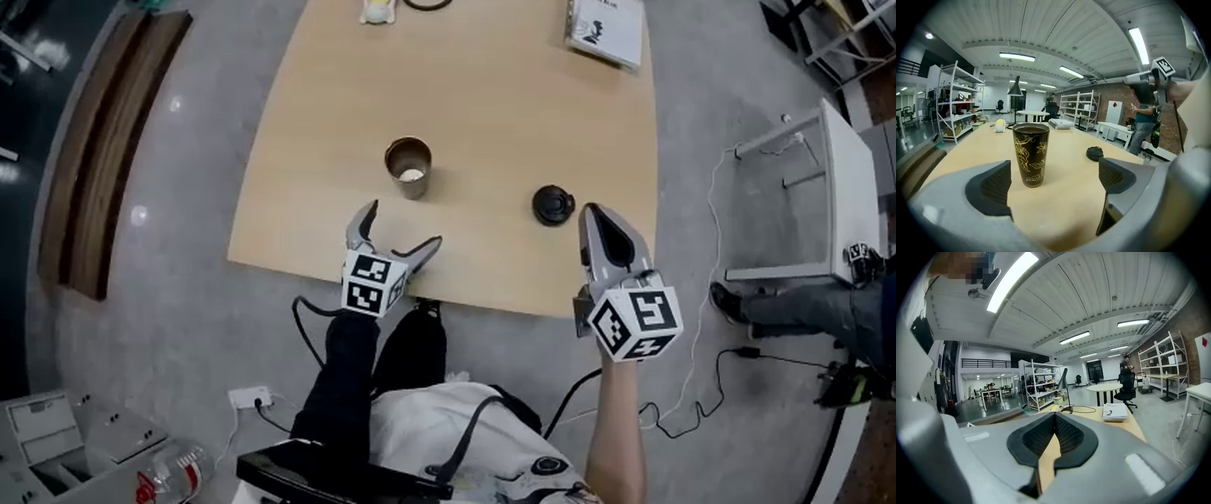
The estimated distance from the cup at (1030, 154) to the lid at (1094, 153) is 11.8 inches.
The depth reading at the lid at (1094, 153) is 12.3 inches.
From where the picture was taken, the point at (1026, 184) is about 6.7 inches away.
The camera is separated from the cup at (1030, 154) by 5.6 inches.
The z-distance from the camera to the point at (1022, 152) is 5.5 inches.
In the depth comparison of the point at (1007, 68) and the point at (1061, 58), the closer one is the point at (1061, 58).
